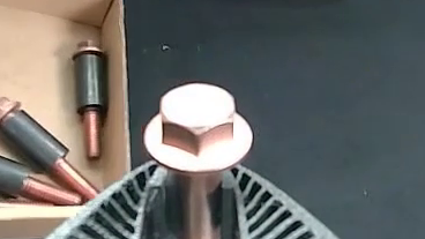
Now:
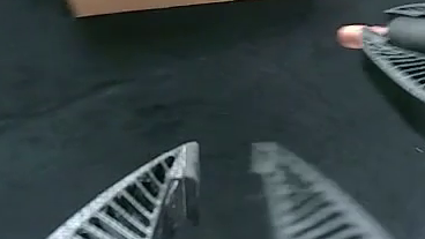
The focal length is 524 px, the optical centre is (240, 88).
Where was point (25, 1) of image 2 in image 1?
out of view
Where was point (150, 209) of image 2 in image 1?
on the gripper
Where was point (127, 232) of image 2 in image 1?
on the gripper
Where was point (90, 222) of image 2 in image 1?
on the gripper
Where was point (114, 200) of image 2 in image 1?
on the gripper
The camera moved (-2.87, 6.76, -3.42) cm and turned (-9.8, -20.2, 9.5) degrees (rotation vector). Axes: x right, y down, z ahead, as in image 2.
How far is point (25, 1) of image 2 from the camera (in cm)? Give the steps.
Match in image 1: out of view, so can't triangulate
Depth ≈ 30.9 cm
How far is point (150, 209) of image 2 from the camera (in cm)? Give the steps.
Match in image 1: it moves with the camera, so can't triangulate
Depth ≈ 10.9 cm
